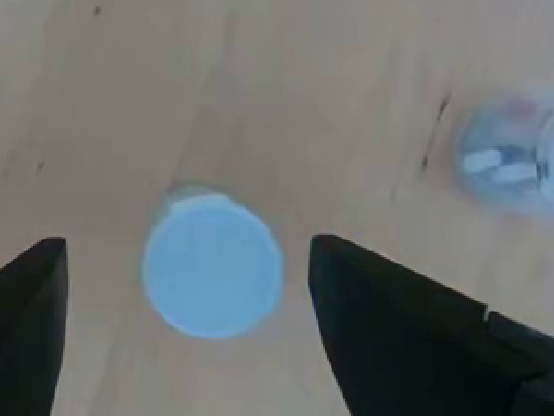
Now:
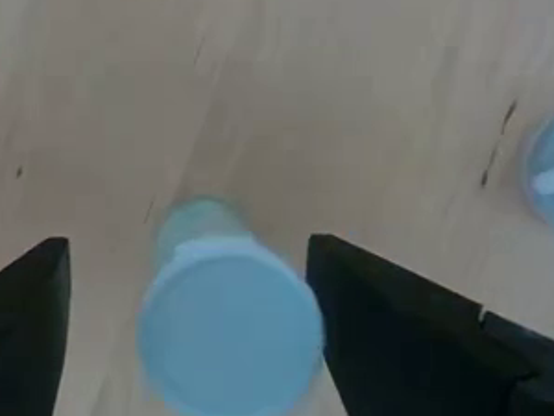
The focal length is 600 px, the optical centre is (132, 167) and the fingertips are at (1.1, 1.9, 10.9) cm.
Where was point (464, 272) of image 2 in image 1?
[410, 241]
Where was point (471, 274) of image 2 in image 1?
[416, 242]
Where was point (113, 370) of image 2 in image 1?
[118, 340]
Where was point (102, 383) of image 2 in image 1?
[108, 351]
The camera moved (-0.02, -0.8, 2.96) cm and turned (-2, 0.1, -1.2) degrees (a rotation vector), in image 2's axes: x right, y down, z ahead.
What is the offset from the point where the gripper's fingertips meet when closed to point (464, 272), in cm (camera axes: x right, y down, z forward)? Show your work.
Same point in image 1: (410, 241)
Lens distortion: small
Without the rotation = (410, 241) rotated by (2, -0.1, 1.2) degrees = (406, 226)
Disparity in x = 406 − 464 = -58 px
Pixels from centre = 406 − 132 = 274 px
Depth = (focal length × move right − pixels from centre × move ahead) ÷ disparity = (600 × (-0.02) − 274 × 2.96) ÷ (-58) = (-12 − 811.04) ÷ (-58) = -823.04 ÷ (-58) = 14.2 cm
Right of the camera = (x − centre x) × depth ÷ focal length = (464 − 132) × 14.2 ÷ 600 = 7.9 cm
Down from the camera = (y − centre y) × depth ÷ focal length = (272 − 167) × 14.2 ÷ 600 = 2.5 cm
Offset = (right, down, depth) − fingertips = (7.9, 2.5, 14.2) − (1.1, 1.9, 10.9) = (6.8, 0.6, 3.3) cm
Between the fingers? no
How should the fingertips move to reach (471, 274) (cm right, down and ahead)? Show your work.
Same point in image 1: (416, 242)
Lens distortion: small
Without the rotation = (416, 242) rotated by (2, -0.1, 1.2) degrees = (412, 227)
Disparity in x = 412 − 471 = -59 px
Pixels from centre = 412 − 132 = 280 px
Depth = (focal length × move right − pixels from centre × move ahead) ÷ disparity = (600 × (-0.02) − 280 × 2.96) ÷ (-59) = (-12 − 828.8) ÷ (-59) = -840.8 ÷ (-59) = 14.3 cm
Right of the camera = (x − centre x) × depth ÷ focal length = (471 − 132) × 14.3 ÷ 600 = 8.1 cm
Down from the camera = (y − centre y) × depth ÷ focal length = (274 − 167) × 14.3 ÷ 600 = 2.6 cm
Offset = (right, down, depth) − fingertips = (8.1, 2.6, 14.3) − (1.1, 1.9, 10.9) = (7.0, 0.7, 3.4) cm
Between the fingers? no
